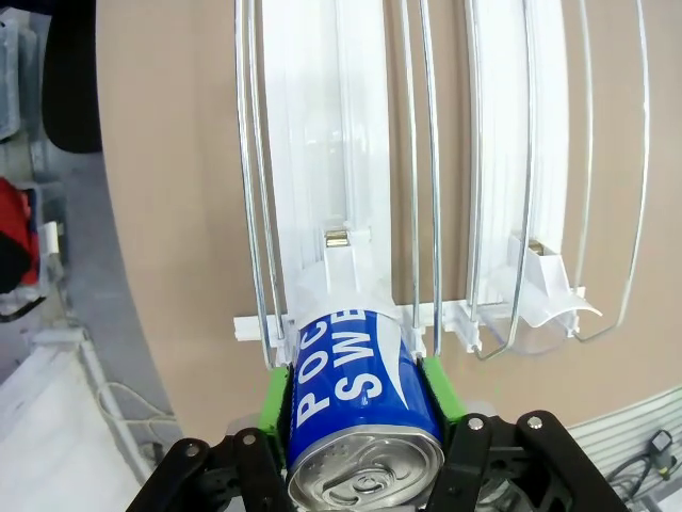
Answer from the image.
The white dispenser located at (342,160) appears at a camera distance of 8.0 inches.
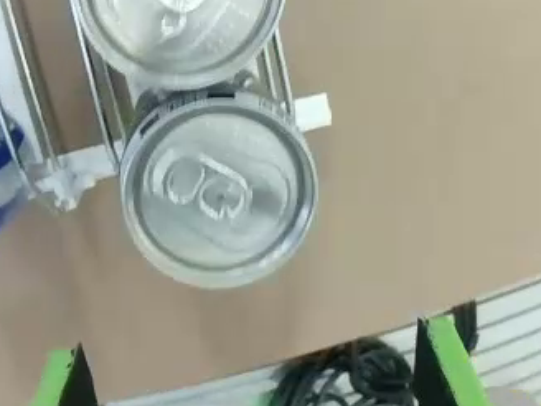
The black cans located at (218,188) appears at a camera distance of 6.3 inches.
